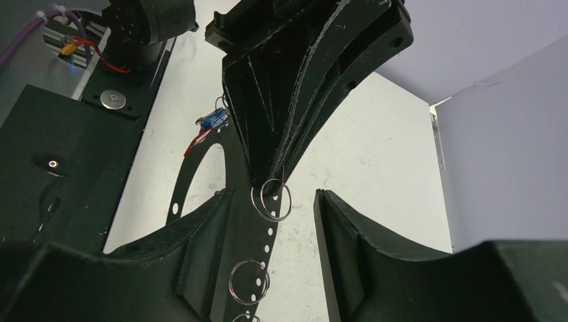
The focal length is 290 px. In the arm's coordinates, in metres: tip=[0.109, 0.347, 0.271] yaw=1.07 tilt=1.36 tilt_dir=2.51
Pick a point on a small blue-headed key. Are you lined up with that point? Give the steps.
Small blue-headed key: pixel (214, 121)
Where the gripper would land if it went straight down: (268, 200)
Error right in the picture: about -0.018 m
Error up in the picture: about 0.075 m
Picture right, in the arm's axes = (cos(yaw), sin(yaw)) = (cos(1.07), sin(1.07)) = (0.480, 0.877)
Picture up, in the arm's axes = (-sin(yaw), cos(yaw)) = (-0.877, 0.480)
Move = error right * picture right + error up * picture up = -0.018 * (0.480, 0.877) + 0.075 * (-0.877, 0.480) = (-0.074, 0.020) m
Goal = tip + move = (0.109, 0.347) + (-0.074, 0.020) = (0.035, 0.367) m
Length of the move = sqrt((-0.074)^2 + 0.020^2) = 0.077 m
Lined up (within 0.02 m)? 0.077 >= 0.02, so no
